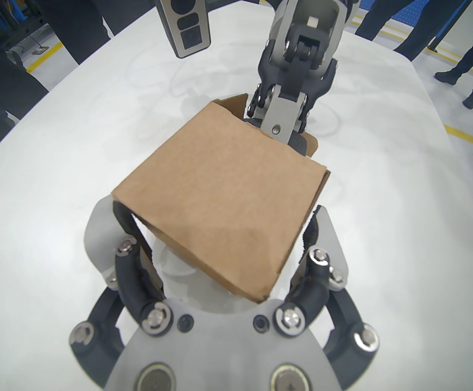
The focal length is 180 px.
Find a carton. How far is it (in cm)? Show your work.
Pixel: (221, 208)
Opposite edges: (151, 154), (295, 239)
Size in pixels = √((295 - 151)² + (239 - 154)²) = 167 px
Physical size ≈ 9.2 cm
Depth = focal length · physical size / size in pixels = 180 · 9.2 / 167 = 9.9 cm
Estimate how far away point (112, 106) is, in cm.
20.8
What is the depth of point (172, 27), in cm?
12.3
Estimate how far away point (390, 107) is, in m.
0.270
